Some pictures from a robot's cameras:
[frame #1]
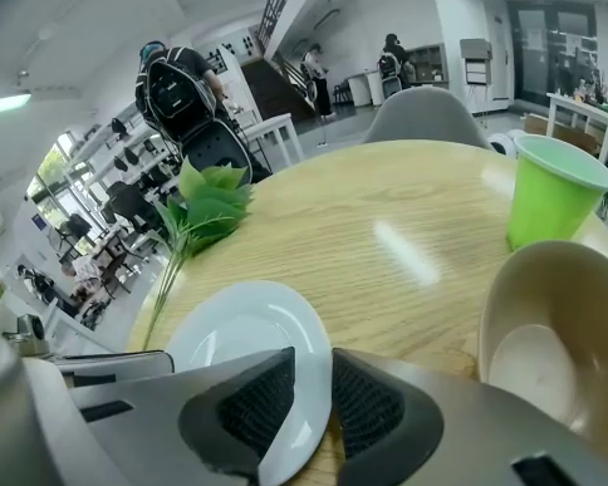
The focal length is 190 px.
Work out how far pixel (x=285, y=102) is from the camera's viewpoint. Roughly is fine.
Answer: About 435 centimeters.
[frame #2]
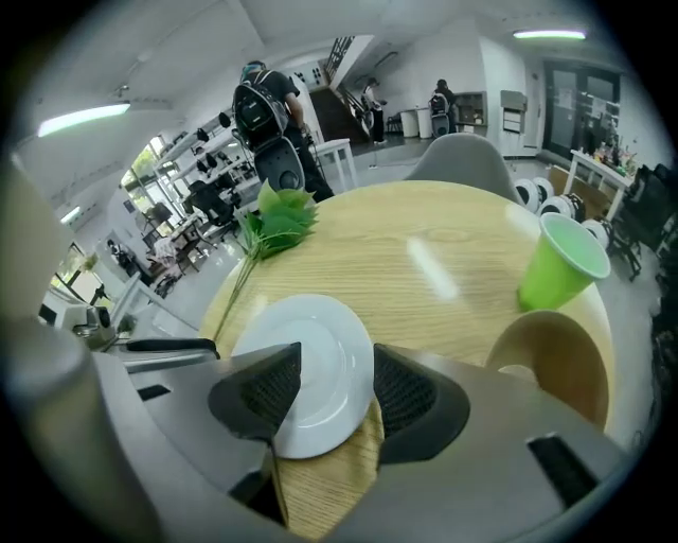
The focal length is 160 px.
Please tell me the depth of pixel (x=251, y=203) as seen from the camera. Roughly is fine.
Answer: About 278 centimeters.
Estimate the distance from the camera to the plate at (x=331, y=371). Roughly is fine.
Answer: About 12 centimeters.
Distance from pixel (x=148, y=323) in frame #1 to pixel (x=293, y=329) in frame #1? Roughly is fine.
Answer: About 21 centimeters.
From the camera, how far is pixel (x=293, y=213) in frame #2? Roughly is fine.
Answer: About 25 centimeters.
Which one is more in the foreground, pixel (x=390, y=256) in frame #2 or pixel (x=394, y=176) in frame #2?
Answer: Pixel (x=390, y=256) in frame #2.
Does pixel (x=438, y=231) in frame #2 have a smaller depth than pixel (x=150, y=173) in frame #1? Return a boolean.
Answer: True
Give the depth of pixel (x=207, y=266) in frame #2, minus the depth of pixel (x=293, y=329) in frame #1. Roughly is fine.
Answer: 197 centimeters.
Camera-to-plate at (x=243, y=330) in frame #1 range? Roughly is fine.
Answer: About 13 centimeters.
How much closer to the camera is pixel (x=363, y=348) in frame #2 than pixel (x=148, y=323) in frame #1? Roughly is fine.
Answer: 6 centimeters.
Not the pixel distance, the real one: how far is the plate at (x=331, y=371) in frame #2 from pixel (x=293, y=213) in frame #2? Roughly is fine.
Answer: About 23 centimeters.
